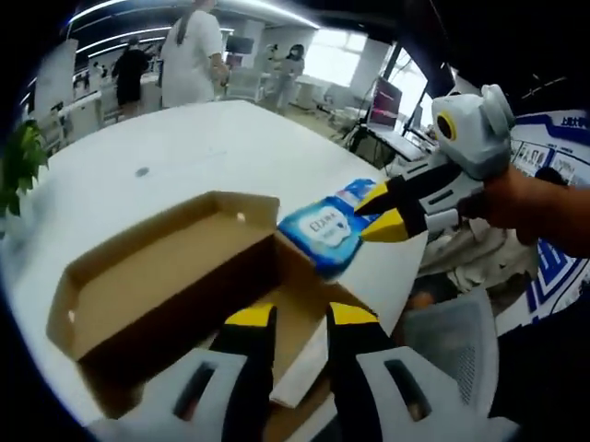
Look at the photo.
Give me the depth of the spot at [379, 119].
76.8cm
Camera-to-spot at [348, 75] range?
364.2cm
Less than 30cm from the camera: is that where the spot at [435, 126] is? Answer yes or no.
yes
